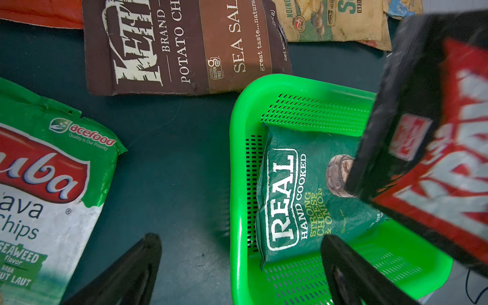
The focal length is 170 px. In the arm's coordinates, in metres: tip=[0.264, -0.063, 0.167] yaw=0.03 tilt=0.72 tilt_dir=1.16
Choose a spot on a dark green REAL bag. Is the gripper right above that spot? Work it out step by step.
Dark green REAL bag: pixel (307, 208)
Going straight down, the gripper lands at: (202, 205)
Error right in the picture ~ 0.158 m
Error up in the picture ~ -0.008 m
Picture right, in the arm's axes = (cos(yaw), sin(yaw)) = (cos(0.03), sin(0.03)) = (1.000, 0.030)
Picture up, in the arm's axes = (-sin(yaw), cos(yaw)) = (-0.030, 1.000)
Move = error right * picture right + error up * picture up = 0.158 * (1.000, 0.030) + (-0.008) * (-0.030, 1.000) = (0.158, -0.003) m
New position = tip + move = (0.264, -0.063) + (0.158, -0.003) = (0.422, -0.066) m
Distance to move = sqrt(0.158**2 + (-0.003)**2) = 0.158 m
Lined up (within 0.02 m)? 0.158 >= 0.02, so no
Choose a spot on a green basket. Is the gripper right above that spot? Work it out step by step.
Green basket: pixel (292, 102)
Going straight down, the gripper lands at: (202, 205)
Error right in the picture ~ 0.103 m
Error up in the picture ~ 0.128 m
Picture right, in the arm's axes = (cos(yaw), sin(yaw)) = (cos(0.03), sin(0.03)) = (1.000, 0.030)
Picture up, in the arm's axes = (-sin(yaw), cos(yaw)) = (-0.030, 1.000)
Move = error right * picture right + error up * picture up = 0.103 * (1.000, 0.030) + 0.128 * (-0.030, 1.000) = (0.099, 0.131) m
New position = tip + move = (0.264, -0.063) + (0.099, 0.131) = (0.363, 0.068) m
Distance to move = sqrt(0.099**2 + 0.131**2) = 0.164 m
Lined up (within 0.02 m)? 0.164 >= 0.02, so no
